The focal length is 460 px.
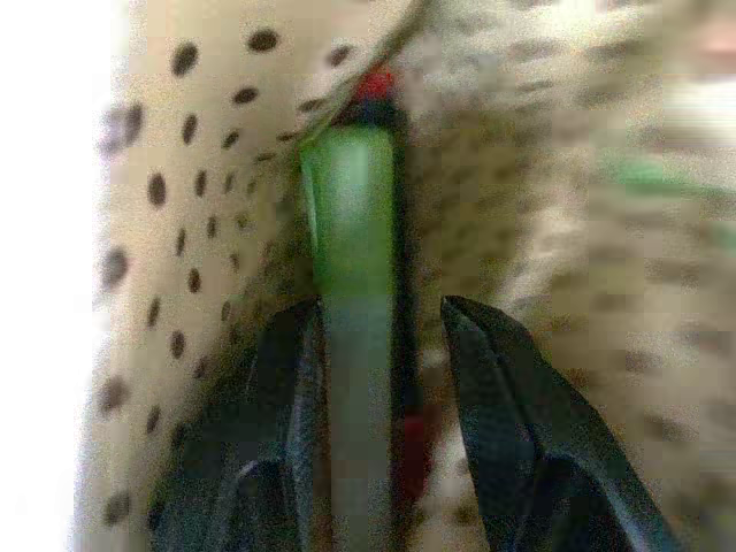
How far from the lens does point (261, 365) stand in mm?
72

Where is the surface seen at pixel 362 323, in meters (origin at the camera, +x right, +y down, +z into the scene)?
(0.000, 0.012, 0.109)

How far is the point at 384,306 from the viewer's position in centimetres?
11.0

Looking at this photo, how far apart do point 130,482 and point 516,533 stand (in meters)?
0.057

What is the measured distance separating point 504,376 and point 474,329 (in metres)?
0.013

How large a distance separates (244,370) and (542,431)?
46mm

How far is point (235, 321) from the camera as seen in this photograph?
9.3cm

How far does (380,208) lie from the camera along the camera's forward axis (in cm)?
10.8

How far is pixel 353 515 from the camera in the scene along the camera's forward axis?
0.369ft

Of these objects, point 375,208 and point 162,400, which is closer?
point 162,400

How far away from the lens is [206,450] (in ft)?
0.201

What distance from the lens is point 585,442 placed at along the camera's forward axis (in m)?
0.062

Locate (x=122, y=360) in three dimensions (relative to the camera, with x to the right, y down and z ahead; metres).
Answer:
(-0.033, 0.012, 0.061)

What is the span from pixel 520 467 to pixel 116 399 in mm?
57

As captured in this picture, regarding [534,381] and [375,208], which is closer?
[534,381]

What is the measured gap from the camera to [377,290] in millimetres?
112

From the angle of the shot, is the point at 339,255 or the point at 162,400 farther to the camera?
the point at 339,255

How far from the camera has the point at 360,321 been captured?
0.356ft

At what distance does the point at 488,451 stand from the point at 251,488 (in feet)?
0.123

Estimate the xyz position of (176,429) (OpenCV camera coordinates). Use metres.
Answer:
(-0.030, 0.025, 0.074)
